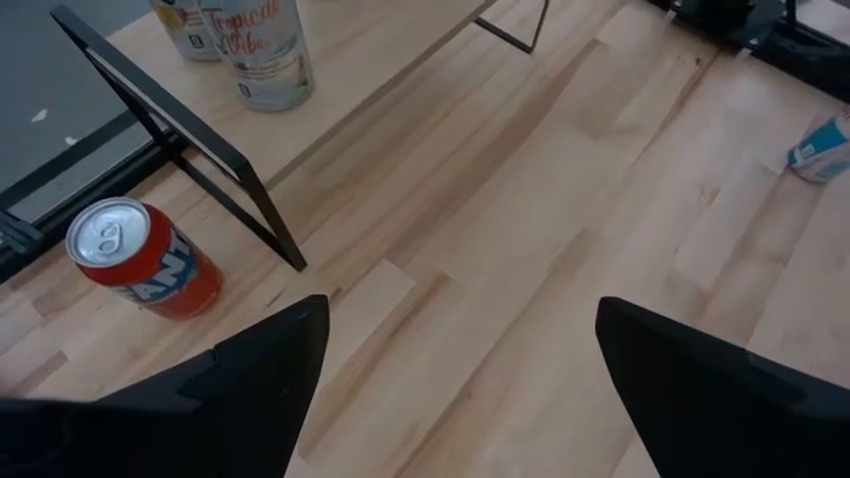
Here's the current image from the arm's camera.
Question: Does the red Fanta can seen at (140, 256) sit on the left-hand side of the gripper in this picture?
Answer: yes

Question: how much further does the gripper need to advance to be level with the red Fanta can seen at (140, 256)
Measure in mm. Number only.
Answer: 173

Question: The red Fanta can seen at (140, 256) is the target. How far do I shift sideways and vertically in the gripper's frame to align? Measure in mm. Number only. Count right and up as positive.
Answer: -207, -53

